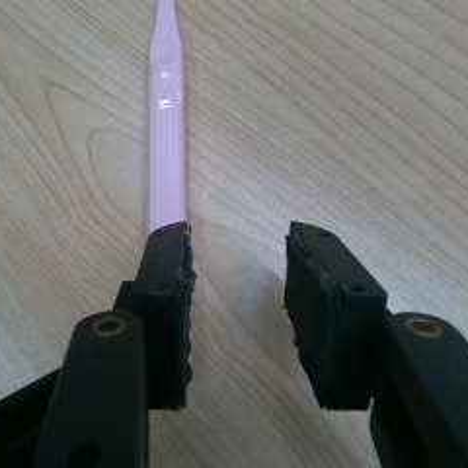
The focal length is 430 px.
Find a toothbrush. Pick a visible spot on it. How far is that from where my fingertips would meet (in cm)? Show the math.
Where the fingertips would meet: pixel (235, 258), depth ≈ 11.2 cm
Toothbrush: pixel (166, 119), depth ≈ 14.3 cm
Ahead = object depth - fingertip depth = 14.3 - 11.2 = 3.1 cm
Right of the fingertips ≈ -2.1 cm
Down from the fingertips ≈ -4.5 cm
Total distance = √(ahead² + right² + down²) = √(3.1² + (-2.1)² + (-4.5)²) = 5.9 cm
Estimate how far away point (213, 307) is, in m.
0.13
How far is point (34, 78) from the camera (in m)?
0.16
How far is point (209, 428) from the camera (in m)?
0.12
